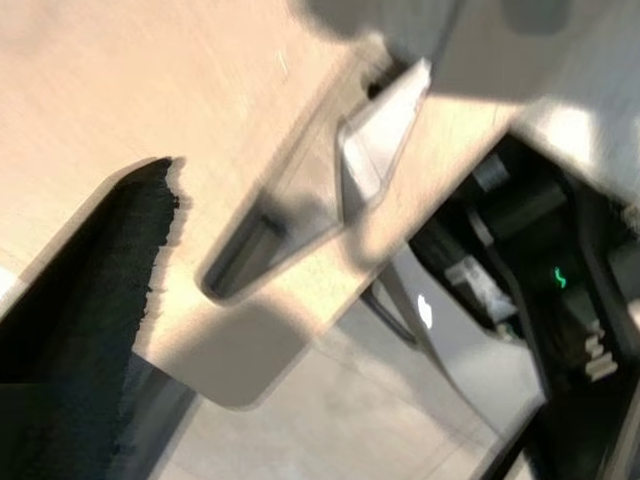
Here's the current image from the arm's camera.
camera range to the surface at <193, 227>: 238 millimetres
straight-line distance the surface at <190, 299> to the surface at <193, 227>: 32 millimetres
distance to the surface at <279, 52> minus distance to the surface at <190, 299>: -63 millimetres
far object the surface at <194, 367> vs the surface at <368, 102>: the surface at <194, 367>
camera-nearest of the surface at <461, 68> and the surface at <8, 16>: the surface at <461, 68>
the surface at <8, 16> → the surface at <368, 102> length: 117 millimetres
